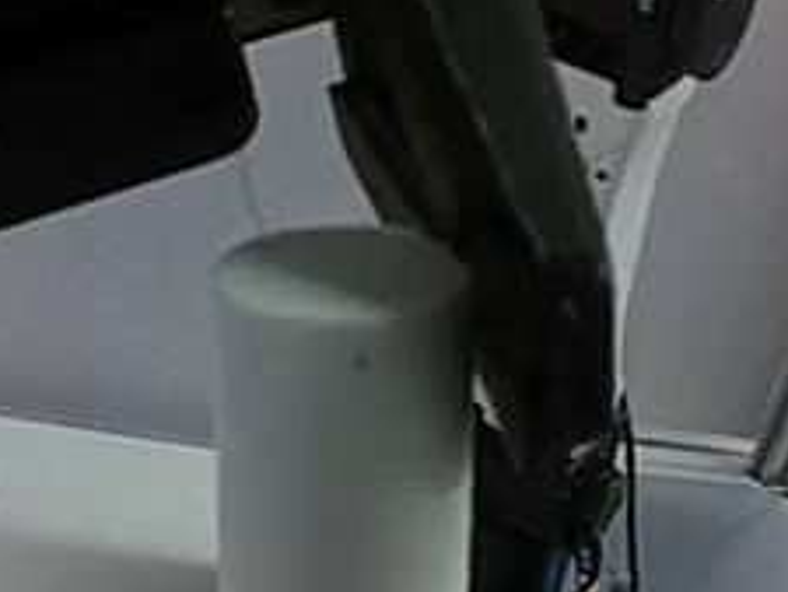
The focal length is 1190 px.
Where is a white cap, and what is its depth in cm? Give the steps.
Pixel: (348, 422)
Endpoints: (222, 493), (471, 488)
Apparent size = sqrt((471 - 222)**2 + (493 - 488)**2) = 249 px
Actual size ~ 1.5 cm
Depth = focal length * actual size / apparent size = 1190 * 1.5 / 249 = 7.2 cm
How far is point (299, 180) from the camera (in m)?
0.74
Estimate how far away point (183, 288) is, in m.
0.76
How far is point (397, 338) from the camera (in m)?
0.07
